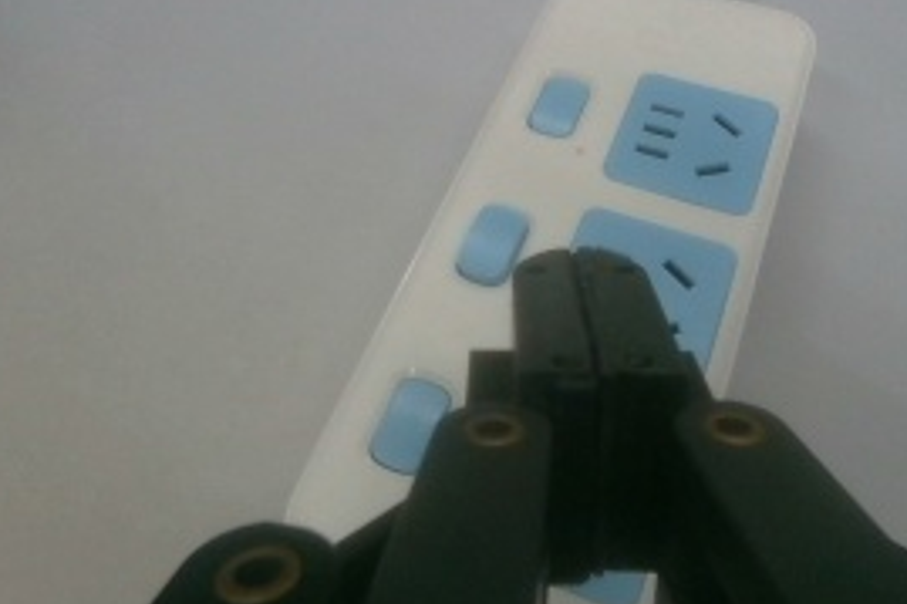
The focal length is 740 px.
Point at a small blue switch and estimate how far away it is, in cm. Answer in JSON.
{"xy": [497, 234], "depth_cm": 16.0}
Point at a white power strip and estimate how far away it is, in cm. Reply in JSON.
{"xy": [632, 150], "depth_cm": 17.0}
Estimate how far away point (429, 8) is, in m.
0.24
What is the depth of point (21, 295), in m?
0.19
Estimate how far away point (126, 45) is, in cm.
23.7
